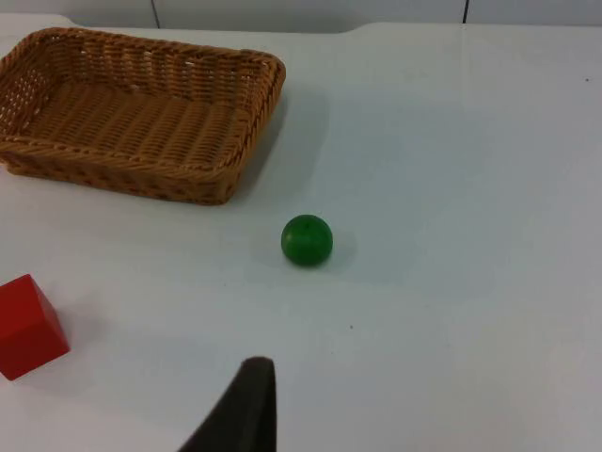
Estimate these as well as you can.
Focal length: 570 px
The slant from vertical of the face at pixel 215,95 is 22°.
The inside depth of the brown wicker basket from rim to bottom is 4.9 centimetres.
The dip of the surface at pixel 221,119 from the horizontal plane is 1°.
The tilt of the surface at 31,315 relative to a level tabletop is 7°.
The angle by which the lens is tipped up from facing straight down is 42°.
